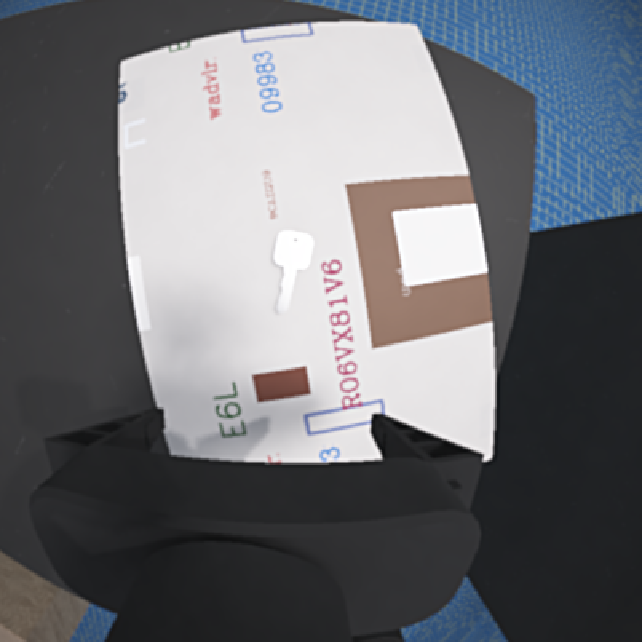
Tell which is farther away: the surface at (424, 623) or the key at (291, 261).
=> the surface at (424, 623)
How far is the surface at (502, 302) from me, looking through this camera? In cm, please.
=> 24.8 cm
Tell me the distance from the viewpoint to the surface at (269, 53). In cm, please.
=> 20.1 cm
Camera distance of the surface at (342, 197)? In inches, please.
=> 8.7 in
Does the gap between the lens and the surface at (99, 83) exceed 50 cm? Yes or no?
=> no
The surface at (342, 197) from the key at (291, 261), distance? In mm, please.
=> 59 mm
